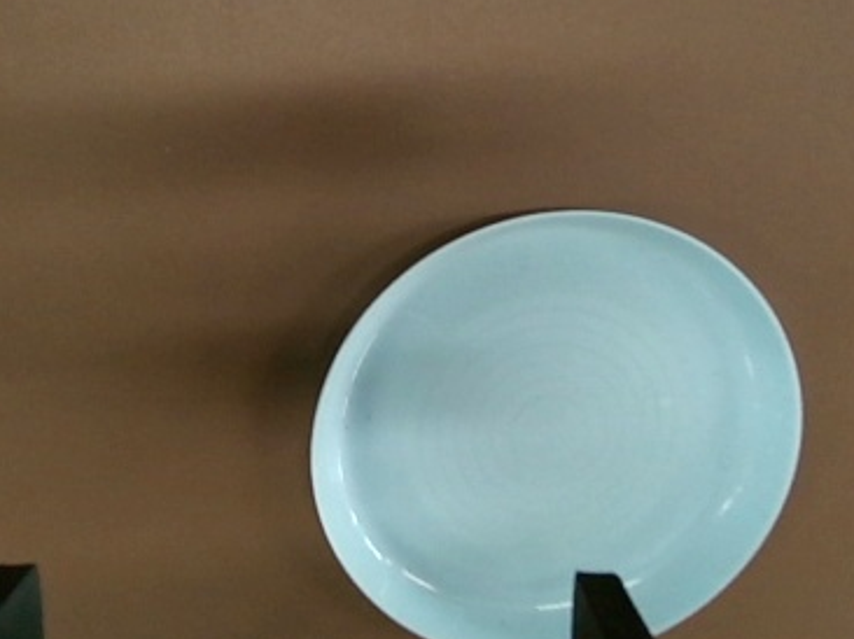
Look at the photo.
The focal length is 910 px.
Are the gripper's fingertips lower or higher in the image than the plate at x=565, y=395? Lower.
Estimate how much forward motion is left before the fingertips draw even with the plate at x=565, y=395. Approx. 18.0 centimeters.
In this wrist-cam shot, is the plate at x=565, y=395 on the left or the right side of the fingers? Right.
